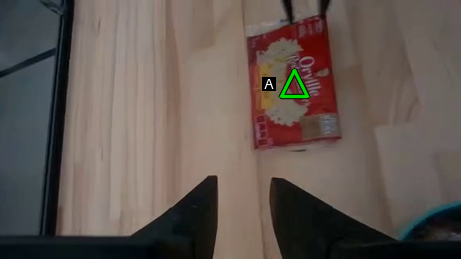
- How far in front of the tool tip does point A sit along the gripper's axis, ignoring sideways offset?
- Around 22.8 cm
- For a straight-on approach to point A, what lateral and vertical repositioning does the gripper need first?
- Right 7.5 cm, up 2.0 cm
